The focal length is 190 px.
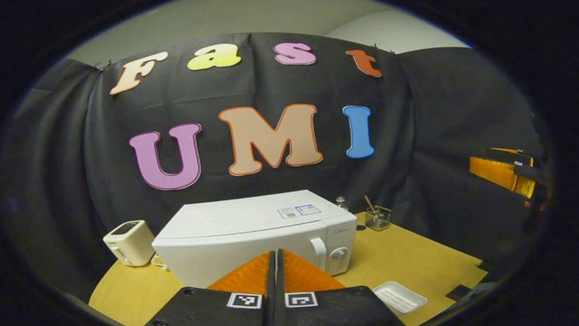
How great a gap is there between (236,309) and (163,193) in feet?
1.764

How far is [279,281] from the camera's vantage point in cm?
7.9

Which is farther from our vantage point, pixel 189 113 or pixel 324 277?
pixel 189 113

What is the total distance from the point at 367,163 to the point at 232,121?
469mm

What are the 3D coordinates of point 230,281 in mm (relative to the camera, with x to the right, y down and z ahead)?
(-32, 73, 78)

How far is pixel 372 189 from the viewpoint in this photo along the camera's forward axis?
0.627 metres

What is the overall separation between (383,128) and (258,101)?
1.502 ft

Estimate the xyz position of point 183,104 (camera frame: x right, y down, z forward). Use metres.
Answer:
(-0.297, -0.203, 0.452)

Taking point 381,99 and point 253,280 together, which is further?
point 381,99

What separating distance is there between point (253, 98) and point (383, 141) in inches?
18.97

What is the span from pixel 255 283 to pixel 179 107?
541mm

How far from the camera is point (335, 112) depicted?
0.567 m

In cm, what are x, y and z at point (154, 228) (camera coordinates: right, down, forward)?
(-43.2, 22.9, 44.6)

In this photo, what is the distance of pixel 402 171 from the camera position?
2.223ft

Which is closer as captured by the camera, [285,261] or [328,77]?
[285,261]

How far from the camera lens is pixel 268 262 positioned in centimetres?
10.8

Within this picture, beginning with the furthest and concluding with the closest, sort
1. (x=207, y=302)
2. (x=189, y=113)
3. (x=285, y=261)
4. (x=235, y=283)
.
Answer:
(x=189, y=113)
(x=285, y=261)
(x=235, y=283)
(x=207, y=302)

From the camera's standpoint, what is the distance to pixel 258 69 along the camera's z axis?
509 mm

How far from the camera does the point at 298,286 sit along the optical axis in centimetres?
7.7

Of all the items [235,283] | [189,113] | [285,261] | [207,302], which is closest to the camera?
[207,302]

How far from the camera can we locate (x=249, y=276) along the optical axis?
8.7 centimetres

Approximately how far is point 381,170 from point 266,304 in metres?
0.671

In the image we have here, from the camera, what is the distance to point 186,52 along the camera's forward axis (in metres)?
0.424
